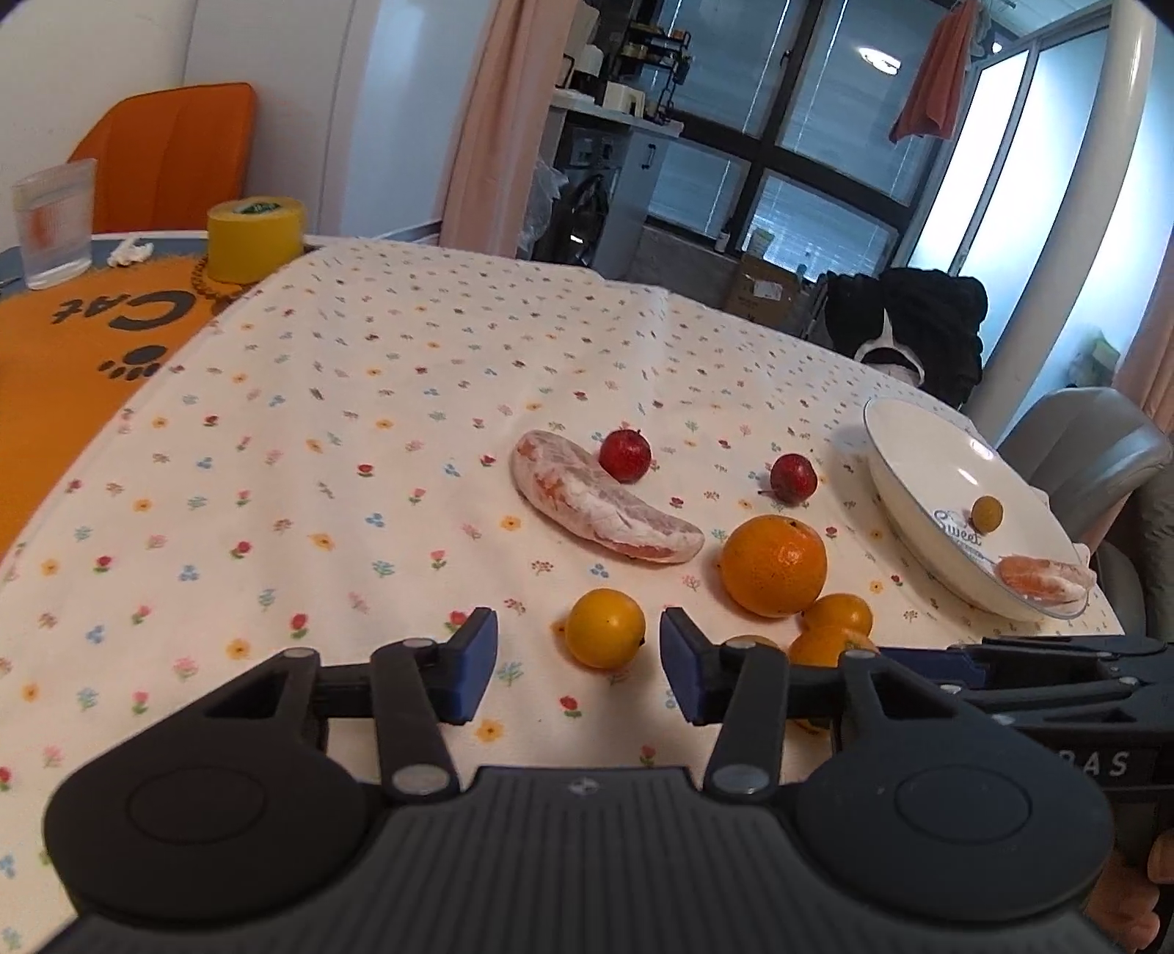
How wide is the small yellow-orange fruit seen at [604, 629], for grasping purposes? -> The small yellow-orange fruit seen at [604, 629]: about 25 mm.
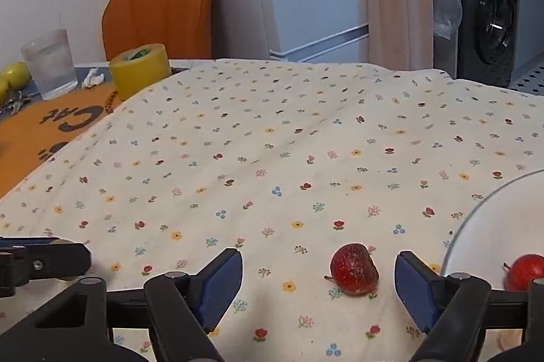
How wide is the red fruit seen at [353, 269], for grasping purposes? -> The red fruit seen at [353, 269]: about 23 mm.
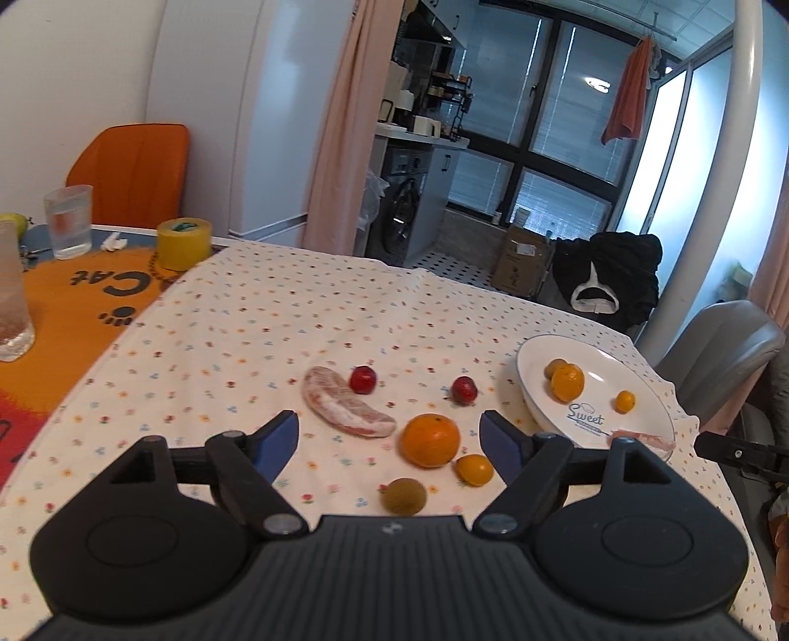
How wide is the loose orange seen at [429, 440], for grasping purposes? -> The loose orange seen at [429, 440]: about 45 mm.
